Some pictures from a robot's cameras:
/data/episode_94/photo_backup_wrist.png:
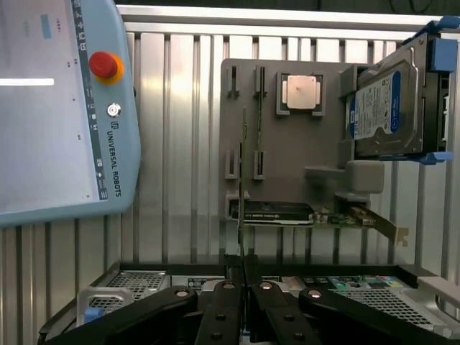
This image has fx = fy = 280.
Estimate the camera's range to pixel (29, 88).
0.343 m.
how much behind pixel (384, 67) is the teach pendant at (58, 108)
0.055 m.
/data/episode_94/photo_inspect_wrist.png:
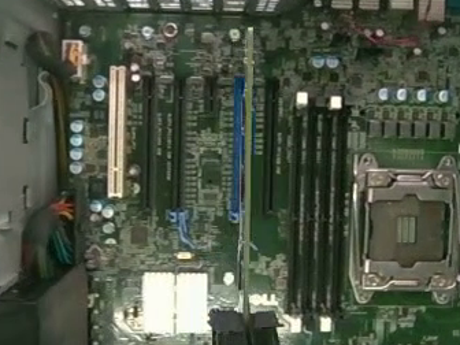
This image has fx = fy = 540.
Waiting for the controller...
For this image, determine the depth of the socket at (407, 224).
0.370 m.
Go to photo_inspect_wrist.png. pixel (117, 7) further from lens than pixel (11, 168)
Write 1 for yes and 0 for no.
1
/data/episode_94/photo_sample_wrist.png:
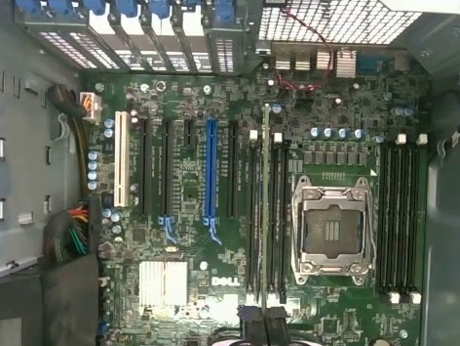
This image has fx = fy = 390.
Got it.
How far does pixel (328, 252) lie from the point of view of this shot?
0.355 m.
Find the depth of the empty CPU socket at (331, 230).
0.356 m.
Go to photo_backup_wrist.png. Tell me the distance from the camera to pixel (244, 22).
0.385 m.
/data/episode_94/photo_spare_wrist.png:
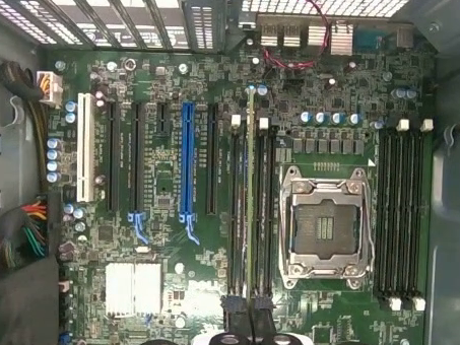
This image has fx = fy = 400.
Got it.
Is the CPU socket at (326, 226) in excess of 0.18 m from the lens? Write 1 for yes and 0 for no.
1
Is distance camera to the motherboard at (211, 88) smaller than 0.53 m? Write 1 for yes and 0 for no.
1
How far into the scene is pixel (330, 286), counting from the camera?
0.339 m.
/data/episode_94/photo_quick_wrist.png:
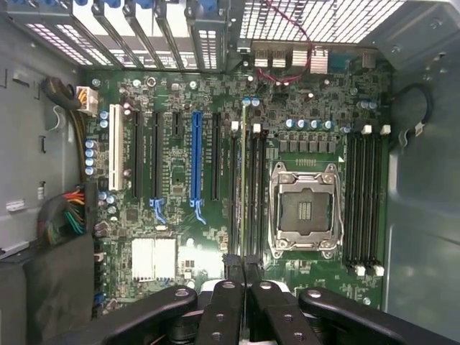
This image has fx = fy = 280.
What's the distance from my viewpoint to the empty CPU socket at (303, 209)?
0.303 m.
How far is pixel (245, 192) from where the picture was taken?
0.300 m.
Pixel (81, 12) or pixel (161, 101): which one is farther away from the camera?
Pixel (161, 101).
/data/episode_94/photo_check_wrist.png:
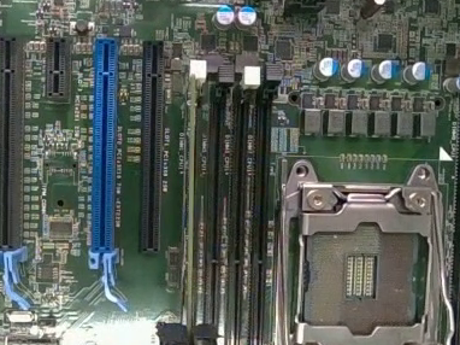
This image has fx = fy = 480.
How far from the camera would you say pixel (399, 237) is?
0.224 m.
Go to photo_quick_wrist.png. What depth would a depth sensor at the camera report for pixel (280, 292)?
0.105 m.
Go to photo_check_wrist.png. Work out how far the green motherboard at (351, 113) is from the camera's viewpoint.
0.220 m.
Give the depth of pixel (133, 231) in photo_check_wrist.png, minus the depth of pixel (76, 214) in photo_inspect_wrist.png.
-0.132 m.
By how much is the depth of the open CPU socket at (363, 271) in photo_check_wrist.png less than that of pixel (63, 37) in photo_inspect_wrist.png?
0.135 m.
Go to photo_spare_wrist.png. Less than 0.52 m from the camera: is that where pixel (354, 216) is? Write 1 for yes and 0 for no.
1
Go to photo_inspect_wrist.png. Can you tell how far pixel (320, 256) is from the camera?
0.370 m.
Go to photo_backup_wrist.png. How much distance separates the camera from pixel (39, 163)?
0.348 m.
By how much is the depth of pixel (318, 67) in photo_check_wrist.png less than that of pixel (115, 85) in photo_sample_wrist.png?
0.152 m.
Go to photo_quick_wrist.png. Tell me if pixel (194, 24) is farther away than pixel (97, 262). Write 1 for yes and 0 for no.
0
